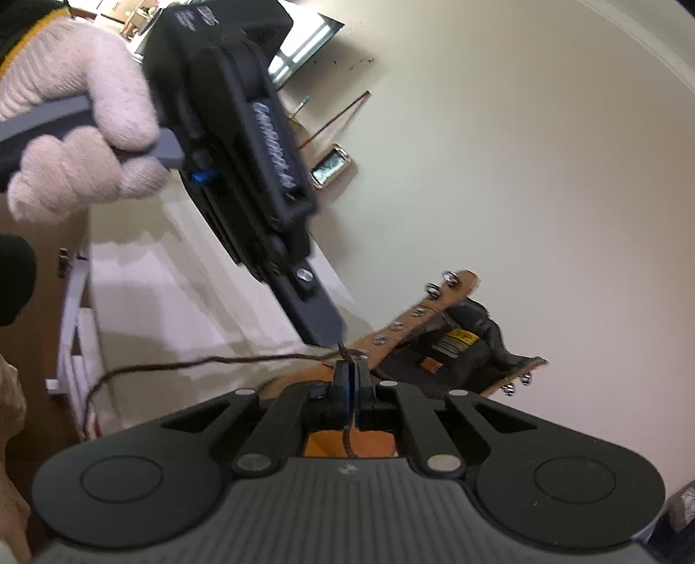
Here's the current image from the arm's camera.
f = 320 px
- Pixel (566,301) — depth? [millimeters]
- 1346 mm
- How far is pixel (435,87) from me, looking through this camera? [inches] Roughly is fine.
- 65 in
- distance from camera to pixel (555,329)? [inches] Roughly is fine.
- 54 in
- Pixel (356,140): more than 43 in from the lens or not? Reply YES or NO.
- YES
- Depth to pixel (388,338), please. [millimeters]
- 256 mm
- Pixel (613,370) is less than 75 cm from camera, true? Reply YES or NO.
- NO
